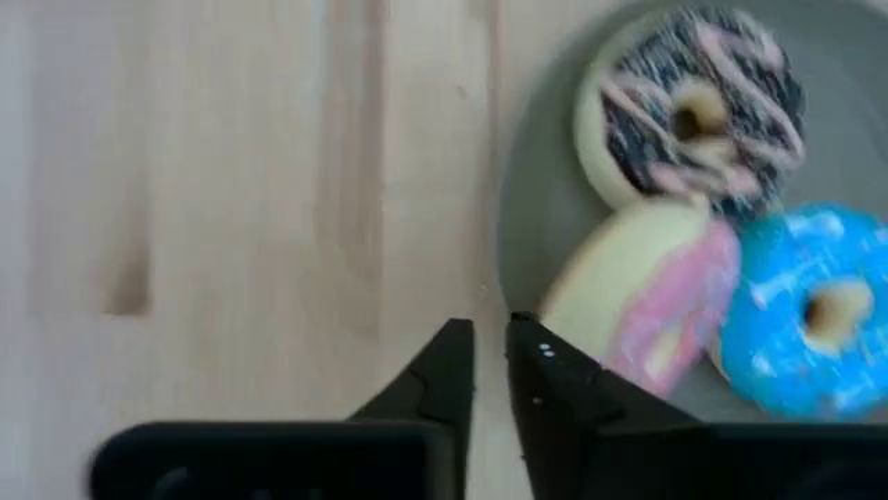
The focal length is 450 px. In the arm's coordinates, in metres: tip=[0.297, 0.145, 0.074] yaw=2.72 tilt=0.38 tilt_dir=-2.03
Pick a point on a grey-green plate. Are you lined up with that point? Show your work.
Grey-green plate: pixel (830, 29)
Where the gripper would land: (469, 300)
Error right in the image ≈ 0.155 m
Error up in the image ≈ 0.117 m
Image right, in the arm's axes = (cos(yaw), sin(yaw)) = (cos(2.72), sin(2.72)) = (-0.912, 0.409)
Image up, in the arm's axes = (-sin(yaw), cos(yaw)) = (-0.409, -0.912)
Move = error right × image right + error up × image up = 0.155 × (-0.912, 0.409) + 0.117 × (-0.409, -0.912) = (-0.189, -0.043) m
New position = tip + move = (0.297, 0.145) + (-0.189, -0.043) = (0.108, 0.102) m
Length of the move = √((-0.189)² + (-0.043)²) = 0.194 m
Lined up (within 0.02 m)? 0.194 ≥ 0.02, so no
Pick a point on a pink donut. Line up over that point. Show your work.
Pink donut: pixel (636, 303)
Where the gripper would land: (469, 300)
Error right in the image ≈ 0.051 m
Error up in the image ≈ 0.003 m
Image right, in the arm's axes = (cos(yaw), sin(yaw)) = (cos(2.72), sin(2.72)) = (-0.912, 0.409)
Image up, in the arm's axes = (-sin(yaw), cos(yaw)) = (-0.409, -0.912)
Move = error right × image right + error up × image up = 0.051 × (-0.912, 0.409) + 0.003 × (-0.409, -0.912) = (-0.048, 0.018) m
New position = tip + move = (0.297, 0.145) + (-0.048, 0.018) = (0.249, 0.163) m
Length of the move = √((-0.048)² + 0.018²) = 0.051 m
Lined up before moving (within 0.02 m)? 0.051 ≥ 0.02, so no
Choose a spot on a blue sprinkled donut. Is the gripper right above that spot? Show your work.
Blue sprinkled donut: pixel (799, 354)
Where the gripper would land: (469, 300)
Error right in the image ≈ 0.113 m
Error up in the image ≈ -0.016 m
Image right, in the arm's axes = (cos(yaw), sin(yaw)) = (cos(2.72), sin(2.72)) = (-0.912, 0.409)
Image up, in the arm's axes = (-sin(yaw), cos(yaw)) = (-0.409, -0.912)
Move = error right × image right + error up × image up = 0.113 × (-0.912, 0.409) + (-0.016) × (-0.409, -0.912) = (-0.097, 0.061) m
New position = tip + move = (0.297, 0.145) + (-0.097, 0.061) = (0.200, 0.206) m
Length of the move = √((-0.097)² + 0.061²) = 0.115 m
Lined up (within 0.02 m)? 0.115 ≥ 0.02, so no
